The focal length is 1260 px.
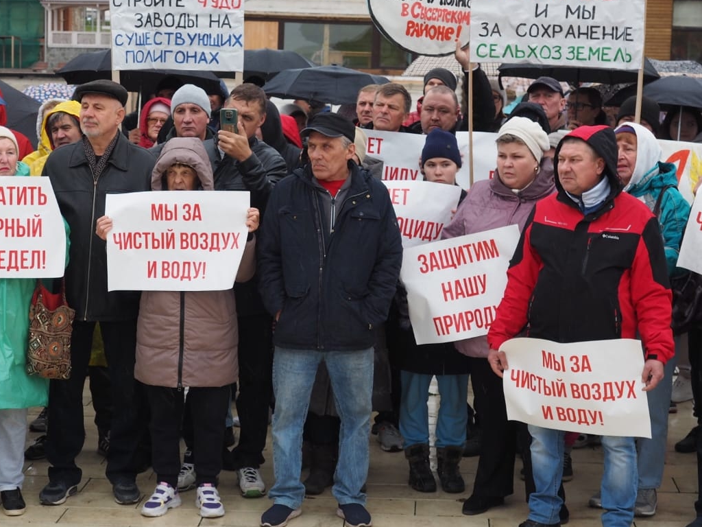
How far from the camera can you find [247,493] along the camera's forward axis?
6935mm

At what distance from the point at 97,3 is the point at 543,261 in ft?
195

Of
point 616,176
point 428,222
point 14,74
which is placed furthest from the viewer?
point 14,74

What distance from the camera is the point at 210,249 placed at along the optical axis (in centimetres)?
654

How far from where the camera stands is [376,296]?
639cm

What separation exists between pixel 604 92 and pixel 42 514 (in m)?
7.31

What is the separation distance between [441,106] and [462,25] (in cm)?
94

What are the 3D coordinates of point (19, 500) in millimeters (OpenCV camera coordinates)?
(-1763, 1262, 6644)

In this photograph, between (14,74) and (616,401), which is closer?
(616,401)

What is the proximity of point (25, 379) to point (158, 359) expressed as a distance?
71cm

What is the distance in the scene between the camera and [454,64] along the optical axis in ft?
110

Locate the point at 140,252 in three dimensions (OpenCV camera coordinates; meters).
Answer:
(-1.10, -0.06, 6.53)

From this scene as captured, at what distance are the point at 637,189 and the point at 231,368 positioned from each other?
233 centimetres

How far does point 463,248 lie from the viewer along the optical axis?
22.4ft

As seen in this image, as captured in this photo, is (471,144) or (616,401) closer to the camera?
(616,401)

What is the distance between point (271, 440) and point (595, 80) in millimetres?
5214

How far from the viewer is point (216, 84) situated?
9.68 m

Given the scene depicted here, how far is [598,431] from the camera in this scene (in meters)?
6.12

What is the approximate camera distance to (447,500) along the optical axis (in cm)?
700

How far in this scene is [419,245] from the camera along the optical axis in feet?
22.7

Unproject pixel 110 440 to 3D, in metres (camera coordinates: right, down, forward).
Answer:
(-1.34, 0.99, 6.99)

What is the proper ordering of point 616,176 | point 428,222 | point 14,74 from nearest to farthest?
point 616,176
point 428,222
point 14,74
